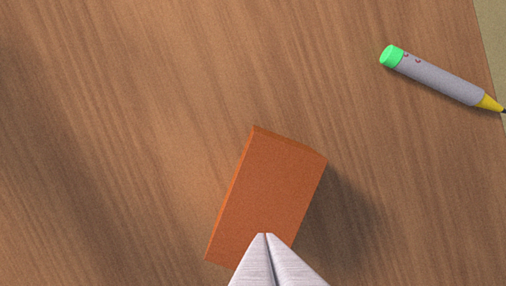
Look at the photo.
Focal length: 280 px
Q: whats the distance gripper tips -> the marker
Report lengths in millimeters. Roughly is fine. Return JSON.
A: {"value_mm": 161}
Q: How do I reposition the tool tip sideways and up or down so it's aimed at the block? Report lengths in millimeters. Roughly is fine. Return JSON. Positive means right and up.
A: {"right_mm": 2, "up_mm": 14}
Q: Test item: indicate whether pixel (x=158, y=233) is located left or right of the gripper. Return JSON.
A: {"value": "left"}
